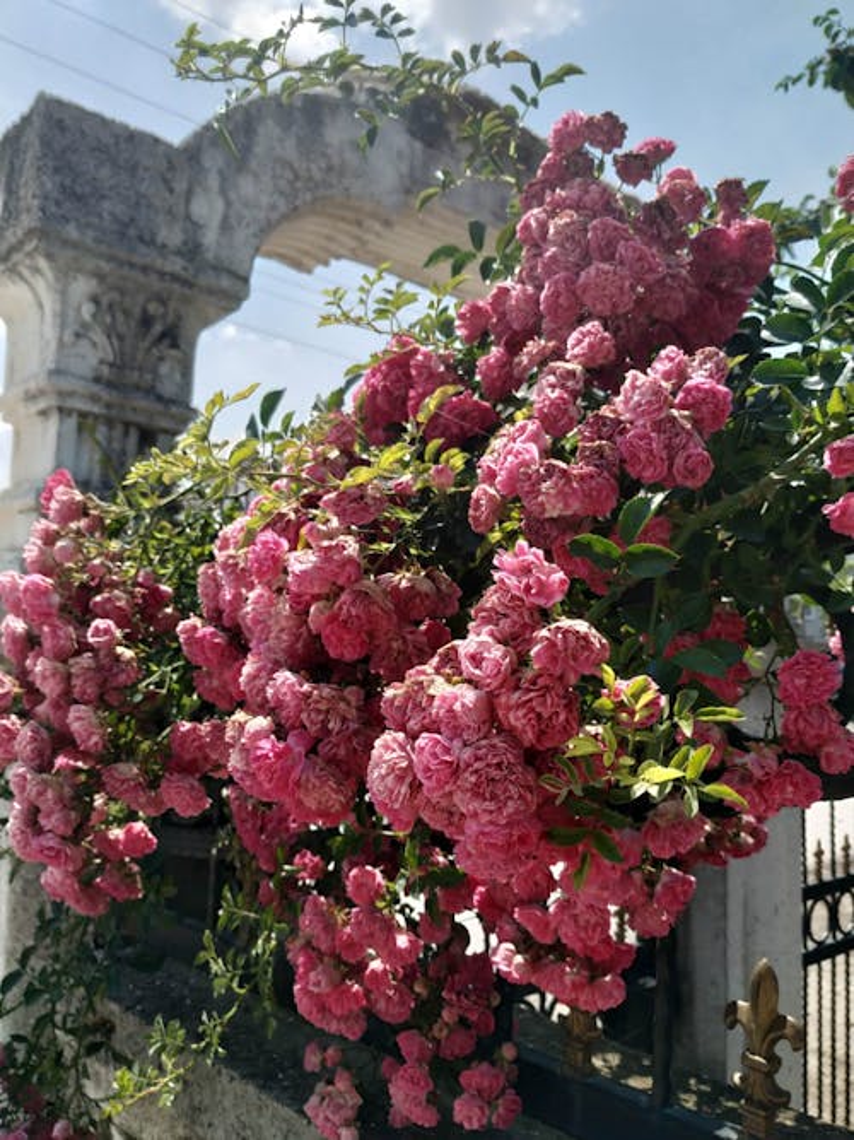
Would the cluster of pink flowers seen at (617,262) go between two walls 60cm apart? yep
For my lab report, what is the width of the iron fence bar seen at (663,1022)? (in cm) 2cm
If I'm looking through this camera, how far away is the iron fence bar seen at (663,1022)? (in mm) 1994mm
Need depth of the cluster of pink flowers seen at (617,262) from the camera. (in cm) 189cm
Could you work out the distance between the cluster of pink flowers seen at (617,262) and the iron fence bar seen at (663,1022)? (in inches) 40in
